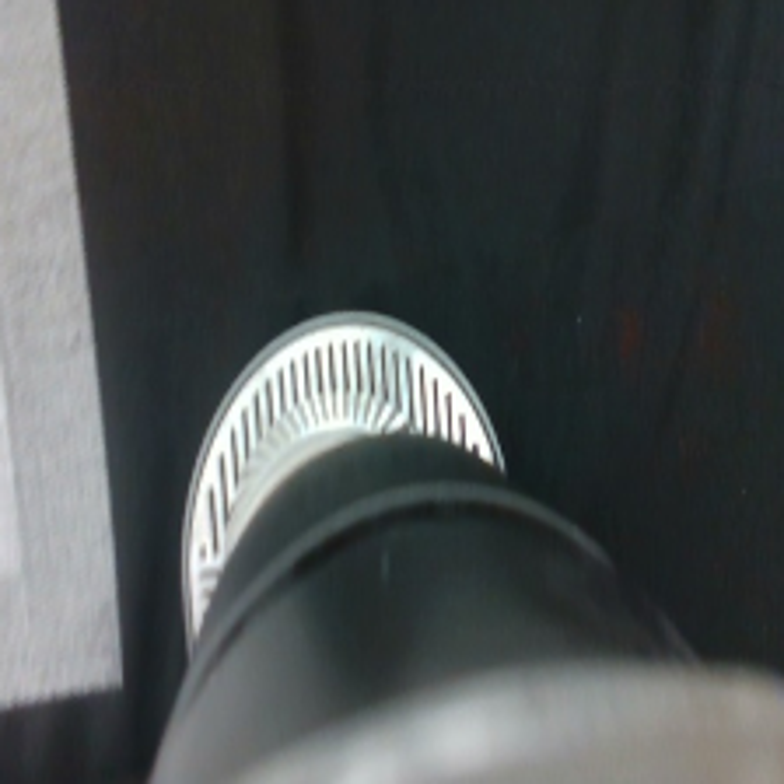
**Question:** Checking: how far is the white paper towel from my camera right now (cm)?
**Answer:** 39.6

